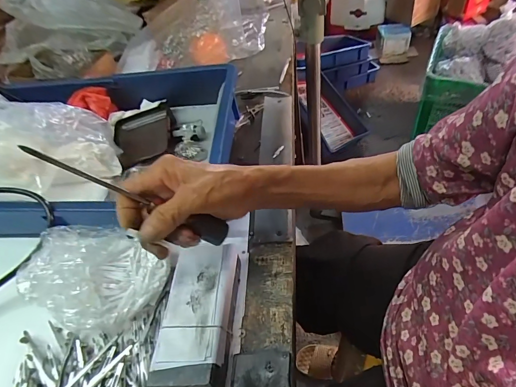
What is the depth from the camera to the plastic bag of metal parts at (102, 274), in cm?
35.4
